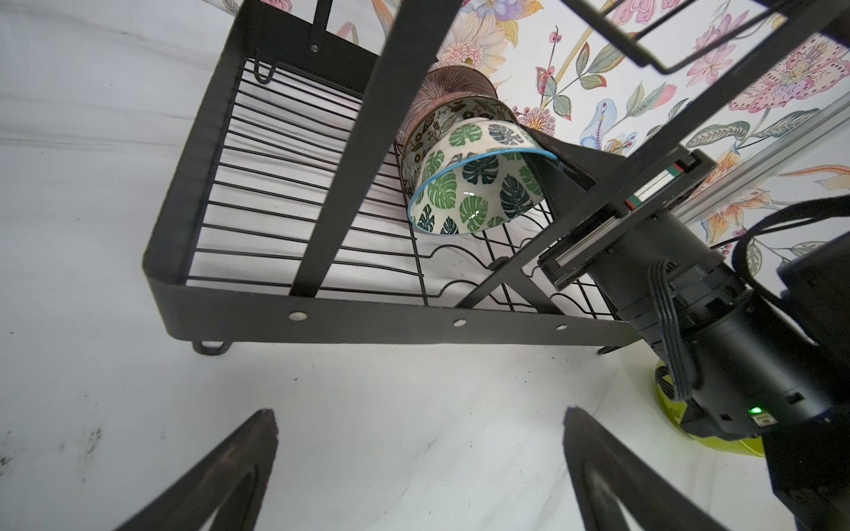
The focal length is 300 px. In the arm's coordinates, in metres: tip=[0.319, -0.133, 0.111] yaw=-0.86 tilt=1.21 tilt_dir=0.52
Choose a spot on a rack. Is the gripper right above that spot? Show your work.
Rack: pixel (246, 244)
Going straight down, the gripper lands at: (334, 473)
Gap right in the picture ≈ -0.085 m
Gap up in the picture ≈ 0.122 m
Picture right, in the arm's axes = (cos(yaw), sin(yaw)) = (cos(-0.86), sin(-0.86)) = (0.652, -0.758)
Picture up, in the arm's axes = (-sin(yaw), cos(yaw)) = (0.758, 0.652)
Move = gap right * picture right + gap up * picture up = -0.085 * (0.652, -0.758) + 0.122 * (0.758, 0.652) = (0.037, 0.144) m
Goal = tip + move = (0.319, -0.133) + (0.037, 0.144) = (0.356, 0.011) m
Length of the move = sqrt(0.037^2 + 0.144^2) = 0.149 m
Lined up (within 0.02 m)? 0.149 >= 0.02, so no
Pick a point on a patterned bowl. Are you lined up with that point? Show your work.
Patterned bowl: pixel (476, 185)
Going straight down, the gripper lands at: (334, 473)
Gap right in the picture ≈ 0.079 m
Gap up in the picture ≈ 0.207 m
Picture right, in the arm's axes = (cos(yaw), sin(yaw)) = (cos(-0.86), sin(-0.86)) = (0.652, -0.758)
Picture up, in the arm's axes = (-sin(yaw), cos(yaw)) = (0.758, 0.652)
Move = gap right * picture right + gap up * picture up = 0.079 * (0.652, -0.758) + 0.207 * (0.758, 0.652) = (0.208, 0.075) m
Goal = tip + move = (0.319, -0.133) + (0.208, 0.075) = (0.527, -0.058) m
Length of the move = sqrt(0.208^2 + 0.075^2) = 0.221 m
Lined up (within 0.02 m)? 0.221 >= 0.02, so no
